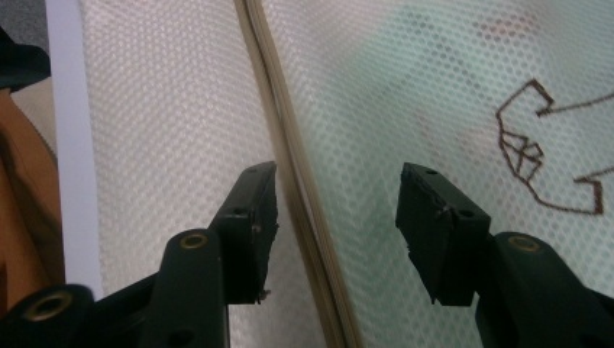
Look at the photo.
**Check which of the point at column 94, row 26 and the point at column 228, row 199 is farther from the camera. Tell me briefly.**
the point at column 94, row 26

**For the point at column 241, row 261 and the point at column 435, row 57, whose distance to the camera is larger? Answer in a sentence.**
The point at column 435, row 57 is the farther one.

**how far away is the drawing seen at column 536, row 155 from the camera in this shot
A rough figure will do. Tell me briefly.**
Somewhere near 13 cm.

**Compared with the point at column 257, row 235, is the point at column 426, row 115 farther from the camera? Return a boolean.**
True

**From this vantage point, how far off is the zipper seen at column 290, row 145? A rough figure will do. Tell me briefly.**
Roughly 14 cm from the viewpoint.

**Judging from the image, how far is the zipper seen at column 290, row 145 from the drawing seen at column 536, row 155? A rough figure will do. Tell me briefly.**
~11 cm

**What's the distance to the point at column 591, row 126 from the camera position? A rough figure will do. Tell me briefly.**
Somewhere near 13 cm.

